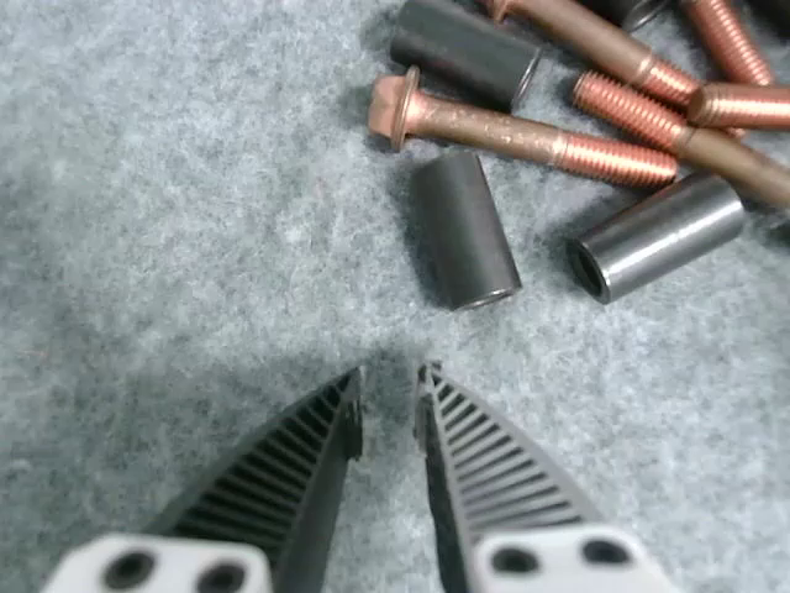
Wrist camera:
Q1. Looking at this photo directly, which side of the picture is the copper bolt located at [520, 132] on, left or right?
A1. right

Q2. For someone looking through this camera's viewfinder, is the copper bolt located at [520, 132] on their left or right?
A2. right

